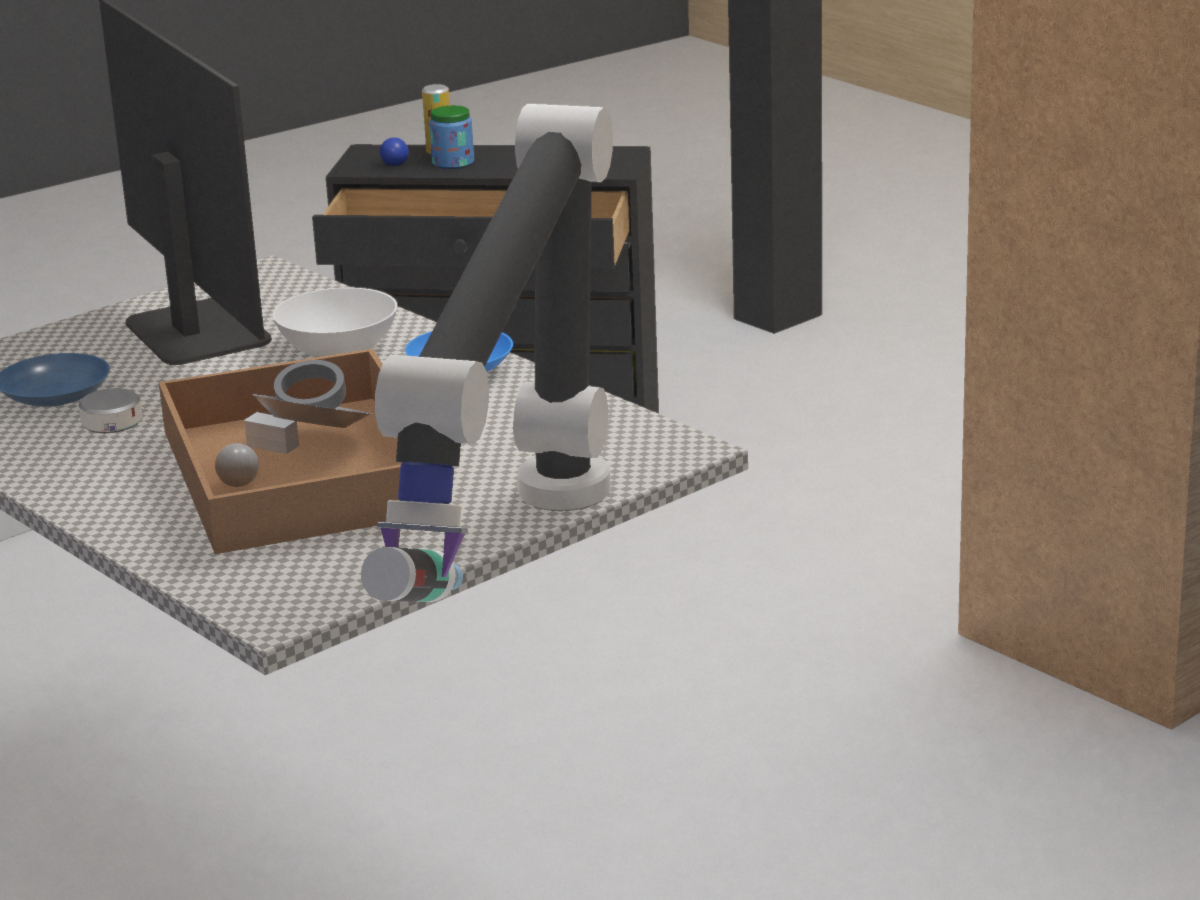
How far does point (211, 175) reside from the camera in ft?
11.230

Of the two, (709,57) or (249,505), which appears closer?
(249,505)

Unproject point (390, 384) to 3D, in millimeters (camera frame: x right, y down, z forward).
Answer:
(-224, -70, 2596)

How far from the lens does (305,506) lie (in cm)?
300.8

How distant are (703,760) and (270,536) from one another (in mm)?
1093

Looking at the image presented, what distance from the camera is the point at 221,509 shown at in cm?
297.4

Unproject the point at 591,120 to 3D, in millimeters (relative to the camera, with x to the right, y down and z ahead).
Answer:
(-10, -399, 2941)

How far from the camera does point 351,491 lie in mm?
3019

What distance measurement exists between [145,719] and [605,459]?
3.986ft

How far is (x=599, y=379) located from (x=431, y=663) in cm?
89.1

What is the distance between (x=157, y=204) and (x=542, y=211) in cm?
105.3

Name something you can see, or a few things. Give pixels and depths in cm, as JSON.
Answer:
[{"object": "ball", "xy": [236, 465], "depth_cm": 313.0}, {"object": "bowl", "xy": [53, 378], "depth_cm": 351.7}]

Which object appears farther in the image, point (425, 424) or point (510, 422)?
point (510, 422)

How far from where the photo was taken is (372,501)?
3.034 m

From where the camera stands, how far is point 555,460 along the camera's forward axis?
3.061 metres

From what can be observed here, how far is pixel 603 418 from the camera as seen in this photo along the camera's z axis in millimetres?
3082

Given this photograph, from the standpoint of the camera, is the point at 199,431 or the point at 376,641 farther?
the point at 376,641

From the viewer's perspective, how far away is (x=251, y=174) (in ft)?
22.033
